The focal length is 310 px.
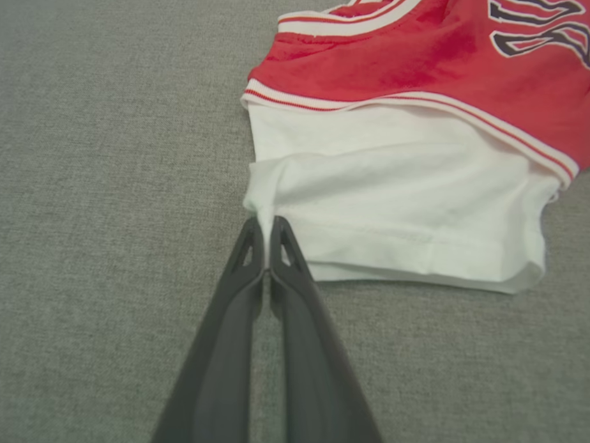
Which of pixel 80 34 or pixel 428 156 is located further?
pixel 80 34

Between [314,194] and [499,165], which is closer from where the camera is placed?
[314,194]

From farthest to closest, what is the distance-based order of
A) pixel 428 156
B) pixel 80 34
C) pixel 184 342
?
pixel 80 34, pixel 428 156, pixel 184 342

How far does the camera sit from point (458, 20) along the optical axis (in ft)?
0.597

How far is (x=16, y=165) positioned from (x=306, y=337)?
0.169 meters

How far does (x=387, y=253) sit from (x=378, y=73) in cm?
10.4

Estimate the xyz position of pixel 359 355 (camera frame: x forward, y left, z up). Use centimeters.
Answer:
(12.0, -2.4, -5.0)

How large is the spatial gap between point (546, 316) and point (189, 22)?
0.866 feet

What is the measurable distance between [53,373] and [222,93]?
0.155 metres

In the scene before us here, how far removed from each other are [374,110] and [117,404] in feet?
0.559

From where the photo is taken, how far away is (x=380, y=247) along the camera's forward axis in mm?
127

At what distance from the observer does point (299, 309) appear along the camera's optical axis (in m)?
0.072

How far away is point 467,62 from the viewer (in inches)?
7.03

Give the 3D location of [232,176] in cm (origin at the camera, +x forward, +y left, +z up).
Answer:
(14.6, 3.0, 2.2)

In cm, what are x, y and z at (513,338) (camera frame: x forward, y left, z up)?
(12.8, -8.3, -4.4)

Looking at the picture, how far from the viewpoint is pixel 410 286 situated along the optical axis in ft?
0.437

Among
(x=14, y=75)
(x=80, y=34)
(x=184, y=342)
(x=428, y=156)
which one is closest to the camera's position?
(x=184, y=342)

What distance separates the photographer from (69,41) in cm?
19.4

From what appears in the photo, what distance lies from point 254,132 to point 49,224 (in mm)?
105

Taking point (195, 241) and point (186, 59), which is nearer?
point (195, 241)

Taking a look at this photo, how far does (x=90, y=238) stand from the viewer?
4.98 inches

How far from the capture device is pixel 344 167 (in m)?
0.126

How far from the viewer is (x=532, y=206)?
14.1cm
